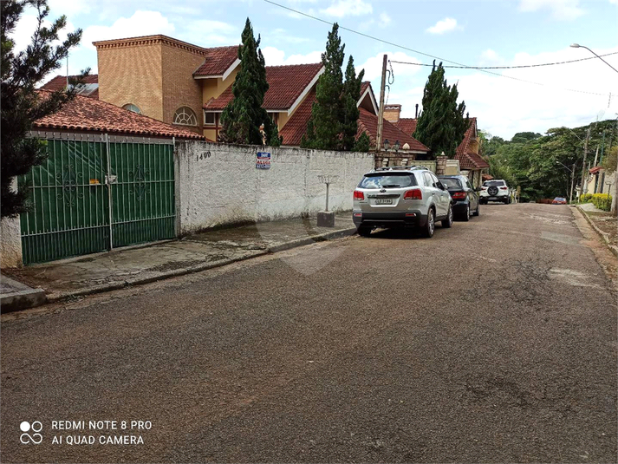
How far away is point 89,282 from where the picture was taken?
22.1ft

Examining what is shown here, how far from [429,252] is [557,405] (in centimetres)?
612

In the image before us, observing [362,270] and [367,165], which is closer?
[362,270]

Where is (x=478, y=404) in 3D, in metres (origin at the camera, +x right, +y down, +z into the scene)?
(1.22, 1.25, 3.42)

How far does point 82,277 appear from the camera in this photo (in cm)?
696

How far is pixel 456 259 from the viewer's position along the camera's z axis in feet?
28.7

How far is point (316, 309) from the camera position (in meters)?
5.64

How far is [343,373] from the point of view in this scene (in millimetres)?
3883

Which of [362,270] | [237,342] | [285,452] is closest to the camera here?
[285,452]

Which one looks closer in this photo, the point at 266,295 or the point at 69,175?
the point at 266,295

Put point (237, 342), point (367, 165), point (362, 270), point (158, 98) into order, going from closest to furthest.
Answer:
point (237, 342) < point (362, 270) < point (367, 165) < point (158, 98)

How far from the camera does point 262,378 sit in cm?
379

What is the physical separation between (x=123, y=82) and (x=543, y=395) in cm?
2697

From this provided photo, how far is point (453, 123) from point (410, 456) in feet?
99.1

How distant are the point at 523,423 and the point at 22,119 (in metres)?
5.96

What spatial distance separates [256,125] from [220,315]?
15.2 metres

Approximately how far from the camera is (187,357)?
165 inches

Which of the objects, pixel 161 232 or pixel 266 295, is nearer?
pixel 266 295

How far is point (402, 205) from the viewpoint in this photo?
11180 millimetres

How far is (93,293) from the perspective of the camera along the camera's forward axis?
6.41m

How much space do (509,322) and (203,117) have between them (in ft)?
79.8

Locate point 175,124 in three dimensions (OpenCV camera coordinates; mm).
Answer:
(-7200, -5797, 25547)

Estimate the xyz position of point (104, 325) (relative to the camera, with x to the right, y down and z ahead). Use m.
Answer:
(-2.20, 1.01, 5.09)
